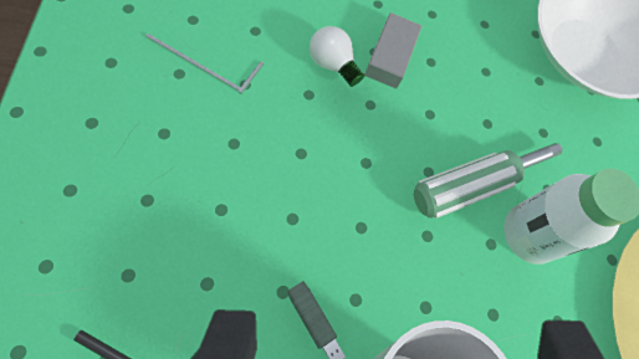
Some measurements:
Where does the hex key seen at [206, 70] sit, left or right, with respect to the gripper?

Left

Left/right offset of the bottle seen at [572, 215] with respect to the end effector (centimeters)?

11.1 cm right

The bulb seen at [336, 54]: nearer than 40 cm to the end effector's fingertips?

Yes

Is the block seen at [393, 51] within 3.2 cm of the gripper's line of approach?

Yes

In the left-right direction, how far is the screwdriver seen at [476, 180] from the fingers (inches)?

2.7 in right

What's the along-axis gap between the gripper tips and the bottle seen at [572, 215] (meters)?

0.180 m

